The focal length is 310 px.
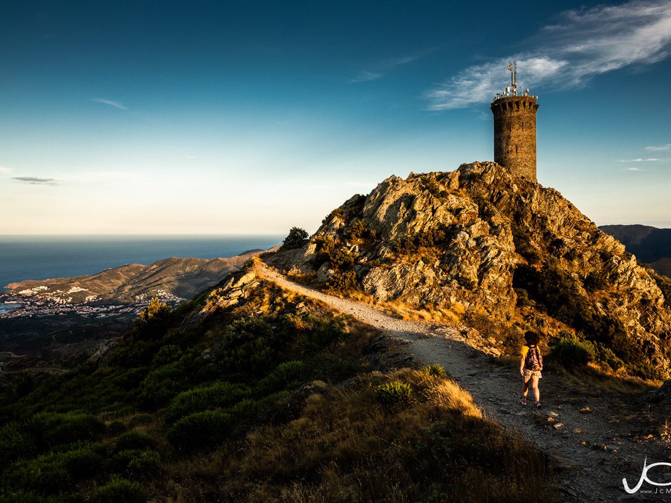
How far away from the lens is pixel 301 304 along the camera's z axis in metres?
19.8

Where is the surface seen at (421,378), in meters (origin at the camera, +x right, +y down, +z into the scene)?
(2.57, 3.81, 9.22)

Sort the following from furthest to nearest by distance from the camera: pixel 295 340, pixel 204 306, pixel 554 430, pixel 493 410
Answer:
pixel 204 306
pixel 295 340
pixel 493 410
pixel 554 430

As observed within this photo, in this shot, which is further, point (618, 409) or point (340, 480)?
point (618, 409)

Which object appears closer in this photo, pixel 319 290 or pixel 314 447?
pixel 314 447

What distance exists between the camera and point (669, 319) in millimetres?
28164

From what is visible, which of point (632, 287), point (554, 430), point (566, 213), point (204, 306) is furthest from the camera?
point (566, 213)

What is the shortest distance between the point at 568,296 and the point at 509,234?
24.0 feet

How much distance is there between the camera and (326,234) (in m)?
31.0

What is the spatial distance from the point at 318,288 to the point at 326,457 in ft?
64.0

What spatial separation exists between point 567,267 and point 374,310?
68.8 ft

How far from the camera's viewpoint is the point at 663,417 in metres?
6.25

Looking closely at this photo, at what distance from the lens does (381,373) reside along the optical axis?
11.0 metres

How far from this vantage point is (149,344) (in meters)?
20.1

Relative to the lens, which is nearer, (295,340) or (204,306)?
(295,340)

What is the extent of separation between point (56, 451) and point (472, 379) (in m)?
12.3

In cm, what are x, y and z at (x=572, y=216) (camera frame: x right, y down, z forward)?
(2786, -404, 3608)

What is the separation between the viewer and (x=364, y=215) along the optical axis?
32769 millimetres

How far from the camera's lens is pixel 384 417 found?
7606 mm

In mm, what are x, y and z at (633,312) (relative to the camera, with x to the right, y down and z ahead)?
(26509, 5492, 27195)

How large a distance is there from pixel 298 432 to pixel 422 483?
3.61m

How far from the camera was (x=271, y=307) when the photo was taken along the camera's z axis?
20.8 m

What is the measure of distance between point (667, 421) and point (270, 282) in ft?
71.5
